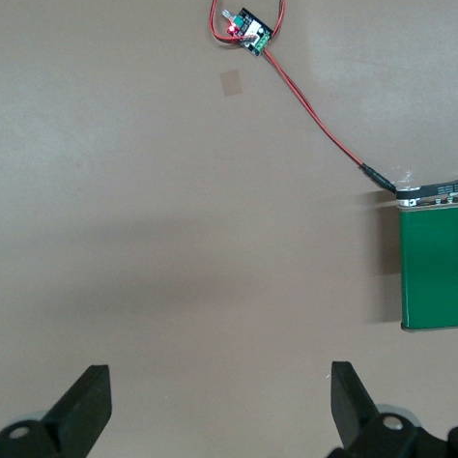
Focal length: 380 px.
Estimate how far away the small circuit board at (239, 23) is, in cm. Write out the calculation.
True size ~ 6.8 cm
Endpoints: (223, 11), (266, 45)
Size in the image = sqrt((266 - 223)**2 + (45 - 11)**2) = 55 px
Depth = focal length * true size / size in the image = 380 * 6.8 / 55 = 47.0 cm
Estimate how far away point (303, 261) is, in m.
0.523
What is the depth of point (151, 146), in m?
0.501
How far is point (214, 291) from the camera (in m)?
0.539
